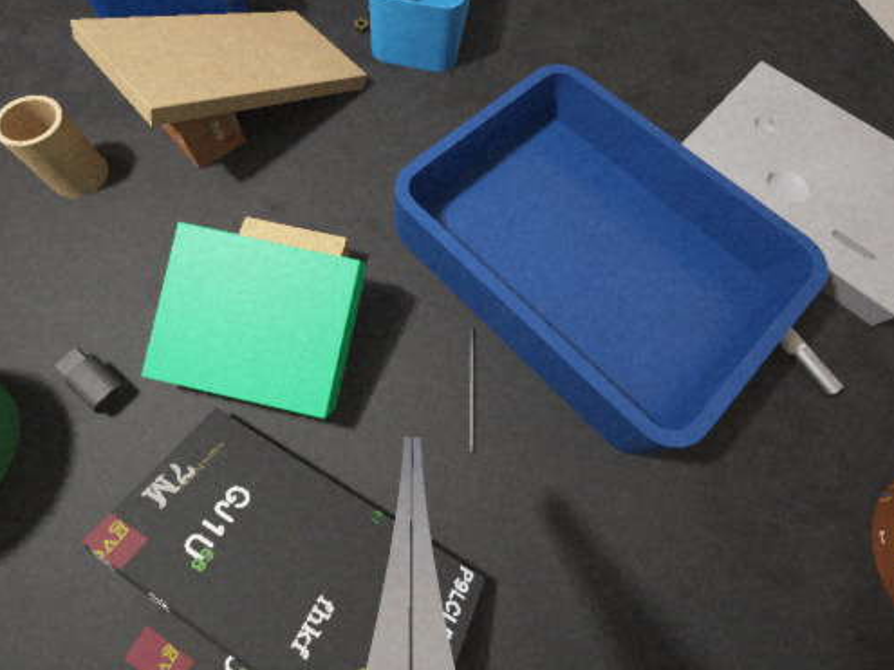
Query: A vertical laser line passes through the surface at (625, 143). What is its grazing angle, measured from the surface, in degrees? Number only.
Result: 0
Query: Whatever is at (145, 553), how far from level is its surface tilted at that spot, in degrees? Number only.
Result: 25
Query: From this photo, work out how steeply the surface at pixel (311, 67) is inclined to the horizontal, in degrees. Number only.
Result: 24
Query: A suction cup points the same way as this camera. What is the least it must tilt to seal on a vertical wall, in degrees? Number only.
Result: 71
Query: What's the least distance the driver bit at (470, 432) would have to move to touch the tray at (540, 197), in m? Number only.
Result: 0.008
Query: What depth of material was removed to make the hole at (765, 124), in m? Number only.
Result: 0.008
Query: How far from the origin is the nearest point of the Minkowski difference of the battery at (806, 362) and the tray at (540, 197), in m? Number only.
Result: 0.005
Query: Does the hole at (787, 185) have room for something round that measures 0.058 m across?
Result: No.
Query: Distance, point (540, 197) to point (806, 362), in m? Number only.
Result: 0.179
